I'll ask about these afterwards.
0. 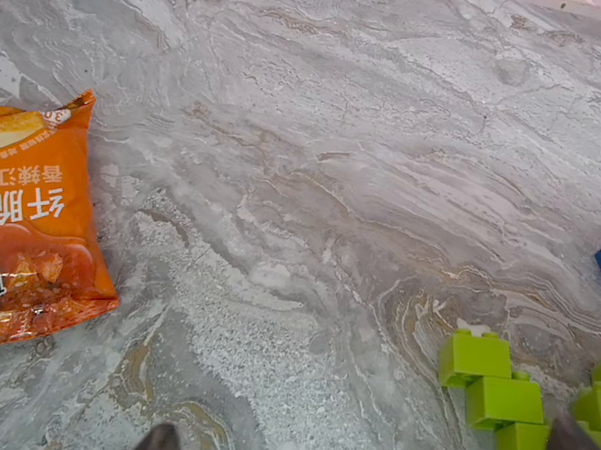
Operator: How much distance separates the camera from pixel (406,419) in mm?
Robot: ~301 millimetres
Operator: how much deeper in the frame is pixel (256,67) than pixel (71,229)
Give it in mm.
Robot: ~100 millimetres
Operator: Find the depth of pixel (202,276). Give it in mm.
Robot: ~331 millimetres
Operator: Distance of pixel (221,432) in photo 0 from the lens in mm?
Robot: ~296 millimetres
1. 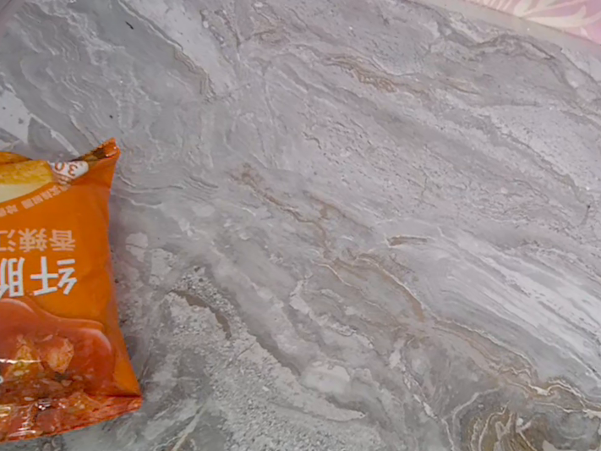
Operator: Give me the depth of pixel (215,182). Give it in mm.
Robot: ~363 millimetres
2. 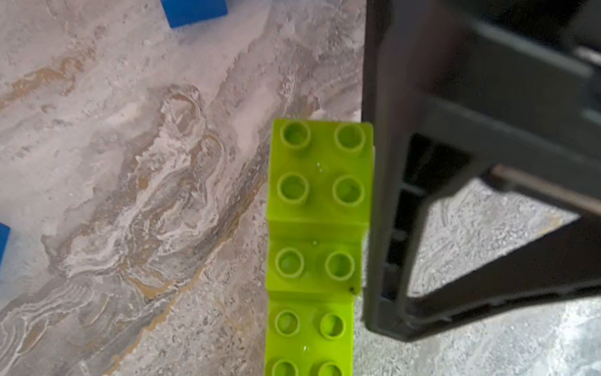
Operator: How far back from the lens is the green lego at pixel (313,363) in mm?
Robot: ~139 millimetres
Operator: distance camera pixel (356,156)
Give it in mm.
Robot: ~140 millimetres
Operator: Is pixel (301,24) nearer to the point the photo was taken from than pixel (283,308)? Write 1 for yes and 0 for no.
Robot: 0
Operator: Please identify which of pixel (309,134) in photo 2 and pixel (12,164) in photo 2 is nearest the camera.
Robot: Pixel (309,134) in photo 2
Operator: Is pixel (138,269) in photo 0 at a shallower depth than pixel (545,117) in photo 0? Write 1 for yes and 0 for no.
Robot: 1
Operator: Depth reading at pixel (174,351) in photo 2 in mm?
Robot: ~192 millimetres
